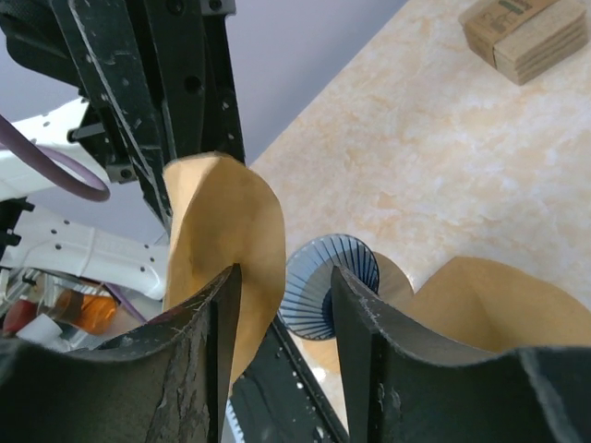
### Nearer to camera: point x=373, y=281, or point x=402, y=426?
Point x=402, y=426

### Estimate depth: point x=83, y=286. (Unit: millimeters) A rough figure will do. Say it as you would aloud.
Eight hundred ten millimetres

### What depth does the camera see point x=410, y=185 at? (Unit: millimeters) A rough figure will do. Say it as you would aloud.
Five hundred forty-one millimetres

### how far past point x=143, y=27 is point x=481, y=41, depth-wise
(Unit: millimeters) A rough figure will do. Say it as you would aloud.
Three hundred eighty millimetres

